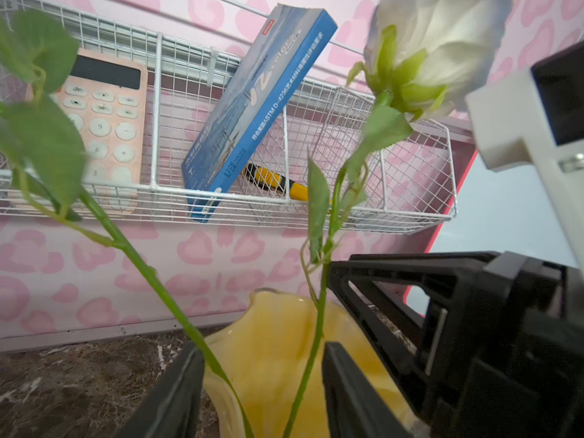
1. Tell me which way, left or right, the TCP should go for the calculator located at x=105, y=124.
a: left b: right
a
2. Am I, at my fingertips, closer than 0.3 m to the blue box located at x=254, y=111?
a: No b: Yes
b
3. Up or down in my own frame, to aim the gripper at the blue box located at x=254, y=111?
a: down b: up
b
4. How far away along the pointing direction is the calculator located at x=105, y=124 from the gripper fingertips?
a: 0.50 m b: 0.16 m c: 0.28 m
b
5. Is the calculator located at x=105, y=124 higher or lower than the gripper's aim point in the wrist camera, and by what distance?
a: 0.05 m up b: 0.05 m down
a
